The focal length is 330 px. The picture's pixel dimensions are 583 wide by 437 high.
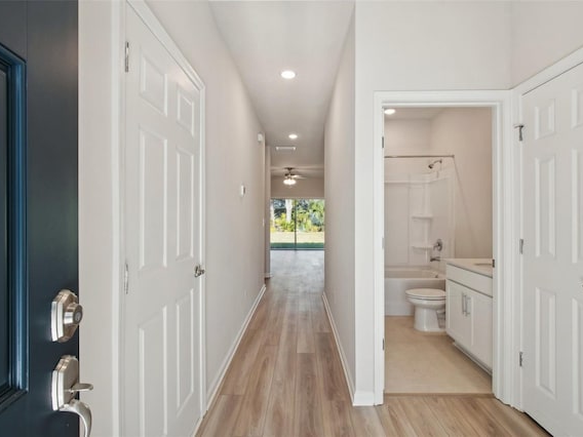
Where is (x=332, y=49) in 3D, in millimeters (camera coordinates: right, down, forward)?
(364, -1517, 2987)

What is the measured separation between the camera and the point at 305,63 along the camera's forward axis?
324 centimetres

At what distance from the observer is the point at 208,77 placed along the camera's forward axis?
2.35 metres

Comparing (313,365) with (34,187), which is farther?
(313,365)

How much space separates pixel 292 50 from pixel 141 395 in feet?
9.34

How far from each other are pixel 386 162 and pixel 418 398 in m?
3.45

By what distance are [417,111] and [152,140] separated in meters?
4.17

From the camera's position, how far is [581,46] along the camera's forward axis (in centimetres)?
172

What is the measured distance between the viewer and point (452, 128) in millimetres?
4405

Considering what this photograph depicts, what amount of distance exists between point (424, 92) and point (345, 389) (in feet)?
7.22

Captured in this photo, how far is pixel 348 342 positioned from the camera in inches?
103

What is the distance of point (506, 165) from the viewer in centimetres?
225

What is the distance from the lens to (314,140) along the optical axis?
20.6ft

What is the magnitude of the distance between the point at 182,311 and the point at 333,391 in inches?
53.1

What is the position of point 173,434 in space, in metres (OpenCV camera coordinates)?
(-0.58, 1.06, 1.63)

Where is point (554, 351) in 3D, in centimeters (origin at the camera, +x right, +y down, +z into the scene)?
(152, 77, 192)

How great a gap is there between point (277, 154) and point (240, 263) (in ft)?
14.5

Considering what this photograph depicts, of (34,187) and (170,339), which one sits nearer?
(34,187)

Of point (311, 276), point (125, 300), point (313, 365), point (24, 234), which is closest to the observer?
point (24, 234)

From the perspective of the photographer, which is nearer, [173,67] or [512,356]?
[173,67]

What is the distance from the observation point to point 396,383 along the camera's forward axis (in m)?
2.54

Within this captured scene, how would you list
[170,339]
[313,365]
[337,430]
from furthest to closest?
[313,365], [337,430], [170,339]

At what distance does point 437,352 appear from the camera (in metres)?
3.15
